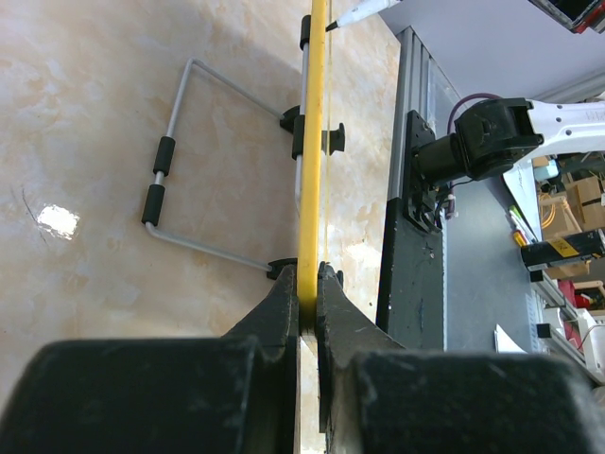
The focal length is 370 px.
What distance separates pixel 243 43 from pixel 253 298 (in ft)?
0.77

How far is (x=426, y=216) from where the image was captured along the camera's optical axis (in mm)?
502

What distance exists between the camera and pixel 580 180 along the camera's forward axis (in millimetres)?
3724

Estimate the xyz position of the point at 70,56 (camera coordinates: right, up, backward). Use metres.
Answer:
(-0.148, 0.107, -0.228)

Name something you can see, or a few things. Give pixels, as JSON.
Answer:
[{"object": "wire stand", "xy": [164, 156]}]

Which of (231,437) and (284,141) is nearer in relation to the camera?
(231,437)

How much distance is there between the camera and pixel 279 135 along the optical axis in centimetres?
34.9

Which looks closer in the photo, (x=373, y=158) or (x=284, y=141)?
(x=284, y=141)

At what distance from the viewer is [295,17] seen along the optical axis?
1.378 feet

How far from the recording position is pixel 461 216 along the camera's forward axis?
0.62 metres

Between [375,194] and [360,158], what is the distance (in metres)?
0.05

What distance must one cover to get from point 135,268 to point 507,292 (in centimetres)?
66.7

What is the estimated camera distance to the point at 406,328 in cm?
41.9

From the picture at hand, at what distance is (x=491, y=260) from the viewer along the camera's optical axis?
0.66 metres

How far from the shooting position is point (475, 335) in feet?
1.78

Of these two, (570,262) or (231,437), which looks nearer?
(231,437)

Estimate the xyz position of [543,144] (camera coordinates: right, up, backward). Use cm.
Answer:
(27.5, 9.7, -42.6)

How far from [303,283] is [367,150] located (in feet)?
1.23
